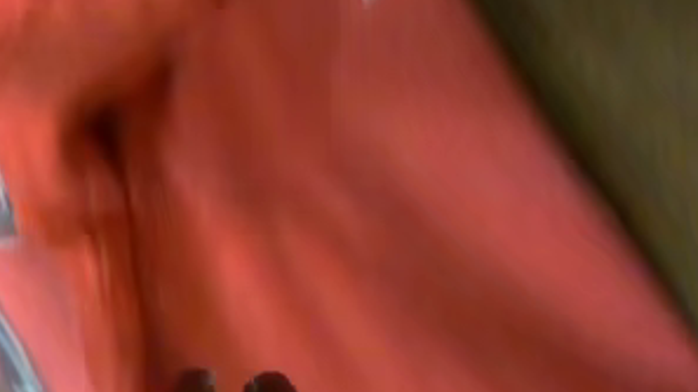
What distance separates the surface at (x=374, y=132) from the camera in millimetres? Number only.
168
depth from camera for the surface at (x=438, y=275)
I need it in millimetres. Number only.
166
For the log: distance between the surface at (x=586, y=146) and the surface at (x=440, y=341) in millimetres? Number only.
50
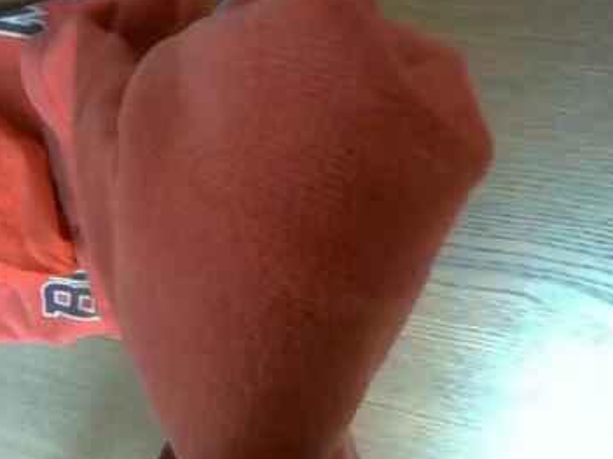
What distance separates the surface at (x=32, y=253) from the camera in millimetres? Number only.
257
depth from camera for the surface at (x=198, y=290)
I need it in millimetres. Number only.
80
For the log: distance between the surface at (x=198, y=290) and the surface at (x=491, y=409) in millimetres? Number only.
234
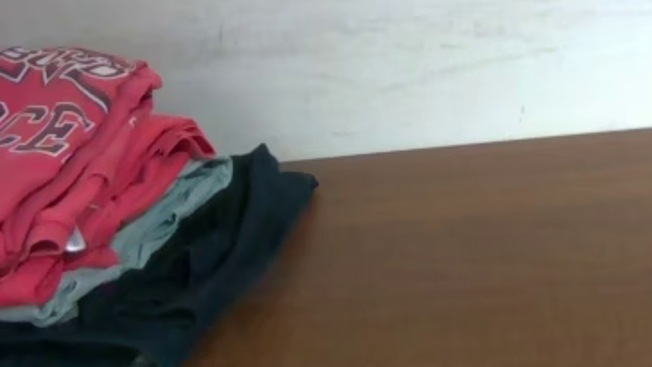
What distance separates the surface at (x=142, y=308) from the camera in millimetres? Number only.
376
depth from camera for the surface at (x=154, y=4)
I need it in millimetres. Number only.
585
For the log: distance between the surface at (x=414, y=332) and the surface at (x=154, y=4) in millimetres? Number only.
403
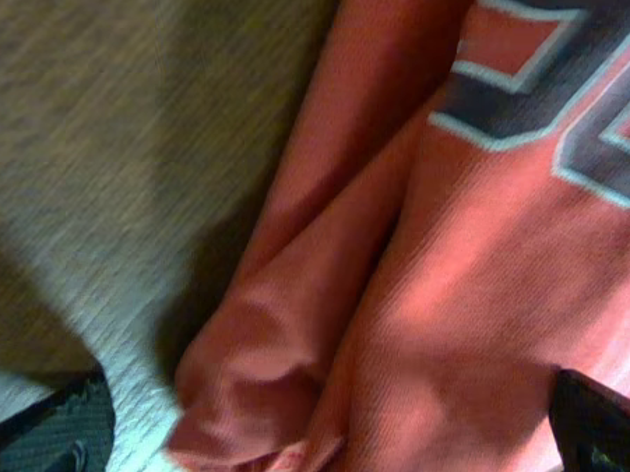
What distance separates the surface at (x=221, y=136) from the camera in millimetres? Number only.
84
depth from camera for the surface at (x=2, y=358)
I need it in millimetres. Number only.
85
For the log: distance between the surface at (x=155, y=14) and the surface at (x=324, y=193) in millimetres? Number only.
41
